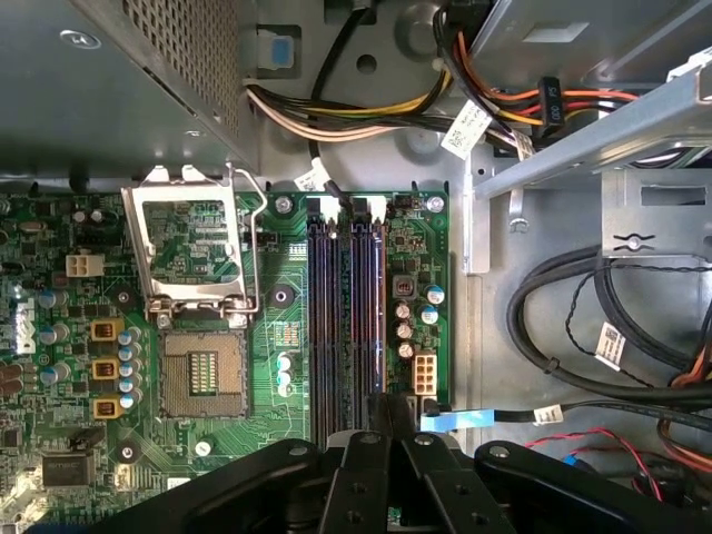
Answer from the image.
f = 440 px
the depth at the spot at column 61, row 268 in meters? No need to be exact. Use a full sentence. -> The spot at column 61, row 268 sits 0.21 m from the camera.
the depth at the spot at column 151, row 367 in meters? No need to be exact. Use a full sentence. -> The spot at column 151, row 367 sits 0.21 m from the camera.
the depth at the spot at column 424, row 384 in meters? No need to be exact. Use a full sentence. -> The spot at column 424, row 384 sits 0.20 m from the camera.
the depth at the spot at column 614, row 448 in meters? No need to be exact. Use a full sentence. -> The spot at column 614, row 448 sits 0.23 m from the camera.
